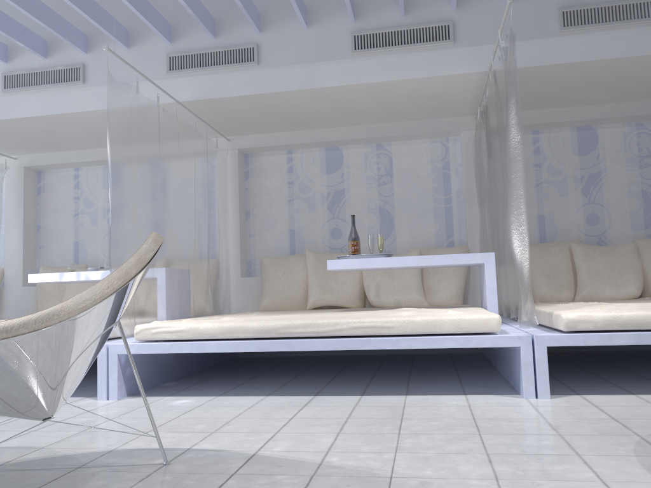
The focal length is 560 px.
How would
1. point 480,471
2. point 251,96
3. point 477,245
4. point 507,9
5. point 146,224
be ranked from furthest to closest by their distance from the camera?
point 477,245 → point 251,96 → point 146,224 → point 507,9 → point 480,471

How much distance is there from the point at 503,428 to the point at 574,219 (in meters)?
3.17

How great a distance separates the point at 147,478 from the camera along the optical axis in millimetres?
1689

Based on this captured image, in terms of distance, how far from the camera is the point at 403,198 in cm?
506

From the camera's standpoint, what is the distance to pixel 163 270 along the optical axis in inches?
150

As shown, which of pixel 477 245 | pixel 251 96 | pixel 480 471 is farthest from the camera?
pixel 477 245

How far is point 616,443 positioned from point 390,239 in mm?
3281

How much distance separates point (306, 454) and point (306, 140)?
357 cm

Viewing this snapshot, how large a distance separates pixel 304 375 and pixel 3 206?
3991 millimetres

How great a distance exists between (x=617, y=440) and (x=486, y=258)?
1.71m

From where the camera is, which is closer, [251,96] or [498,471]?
[498,471]

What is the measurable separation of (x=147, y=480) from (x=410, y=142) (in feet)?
13.1

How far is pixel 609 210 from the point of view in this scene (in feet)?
15.6

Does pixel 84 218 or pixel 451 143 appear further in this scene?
pixel 84 218

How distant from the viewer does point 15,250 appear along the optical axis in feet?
18.0

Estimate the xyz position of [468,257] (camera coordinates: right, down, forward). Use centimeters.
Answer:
(90, 9, 354)

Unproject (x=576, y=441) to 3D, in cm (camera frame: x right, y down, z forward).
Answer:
(85, 67, 191)

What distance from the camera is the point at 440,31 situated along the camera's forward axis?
3.89 meters

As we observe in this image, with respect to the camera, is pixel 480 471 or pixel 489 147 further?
pixel 489 147

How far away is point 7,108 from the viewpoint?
448cm

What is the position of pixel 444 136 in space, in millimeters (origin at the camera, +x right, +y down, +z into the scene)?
(1053, -957, 5005)

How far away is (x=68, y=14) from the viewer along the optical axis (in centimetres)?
444

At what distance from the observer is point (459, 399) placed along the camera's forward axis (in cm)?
270
